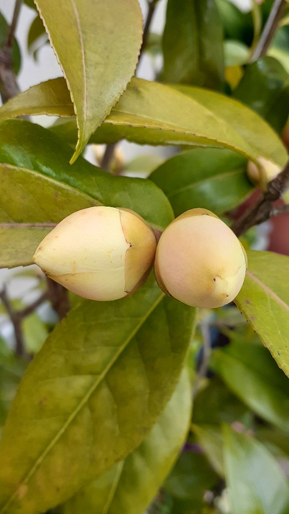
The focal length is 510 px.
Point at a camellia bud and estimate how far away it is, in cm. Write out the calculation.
Location: (99, 252)
Edge pixels: (33, 258), (155, 247)
Apparent size = √((155 - 33)² + (258 - 247)²) = 122 px
Real size ≈ 2.3 cm
Distance = focal length · real size / apparent size = 510 · 2.3 / 122 = 9.6 cm
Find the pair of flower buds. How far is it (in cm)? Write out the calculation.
Location: (133, 252)
Edge pixels: (36, 249), (246, 264)
Apparent size = √((246 - 36)² + (264 - 249)²) = 211 px
Real size ≈ 3.9 cm
Distance = focal length · real size / apparent size = 510 · 3.9 / 211 = 9.4 cm
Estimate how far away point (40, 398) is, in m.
0.122
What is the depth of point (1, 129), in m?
0.106
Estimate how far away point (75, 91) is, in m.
0.093
